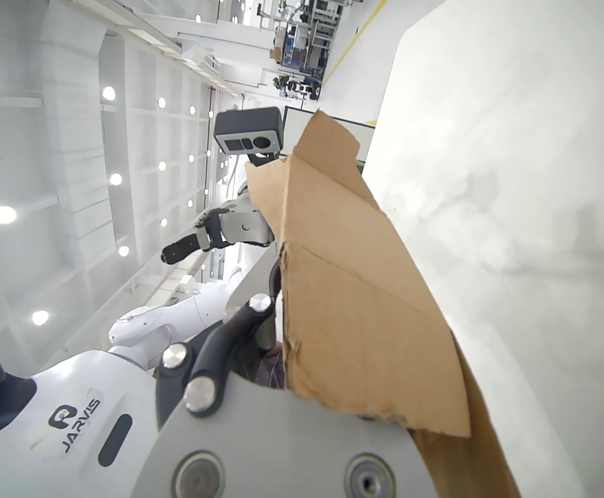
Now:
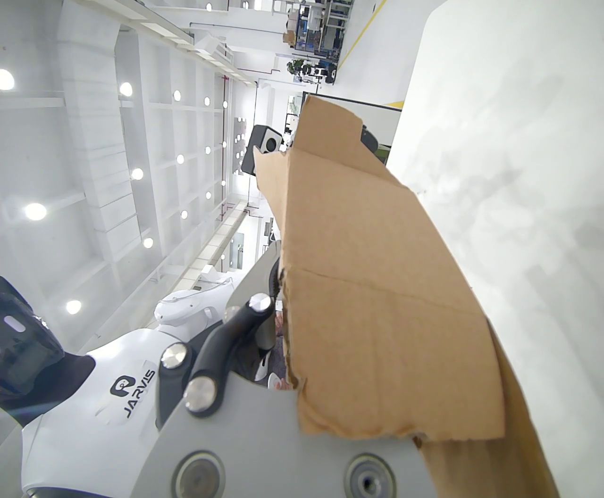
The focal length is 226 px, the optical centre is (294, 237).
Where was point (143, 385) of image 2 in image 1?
[85, 416]
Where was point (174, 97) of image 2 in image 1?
[158, 104]
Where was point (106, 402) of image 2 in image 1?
[44, 434]
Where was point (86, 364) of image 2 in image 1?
[27, 390]
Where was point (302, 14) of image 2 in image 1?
[289, 32]
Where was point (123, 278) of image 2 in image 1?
[95, 288]
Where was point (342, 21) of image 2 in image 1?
[327, 42]
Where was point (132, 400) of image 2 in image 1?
[72, 433]
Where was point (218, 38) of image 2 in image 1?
[206, 49]
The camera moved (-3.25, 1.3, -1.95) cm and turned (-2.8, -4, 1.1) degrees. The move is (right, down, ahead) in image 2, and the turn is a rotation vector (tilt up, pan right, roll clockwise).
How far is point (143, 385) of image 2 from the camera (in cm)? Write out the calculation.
In image 1: (85, 416)
Lens distortion: too large to triangulate
Depth by eye ≈ 33.3 cm
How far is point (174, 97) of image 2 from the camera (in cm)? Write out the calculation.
In image 1: (158, 104)
Lens distortion: small
Without the rotation = (158, 104) rotated by (2.8, 4, -1.1) degrees = (172, 97)
Parallax in x = 172 - 174 = -2 px, too small to triangulate
Depth by eye ≈ 529.7 cm
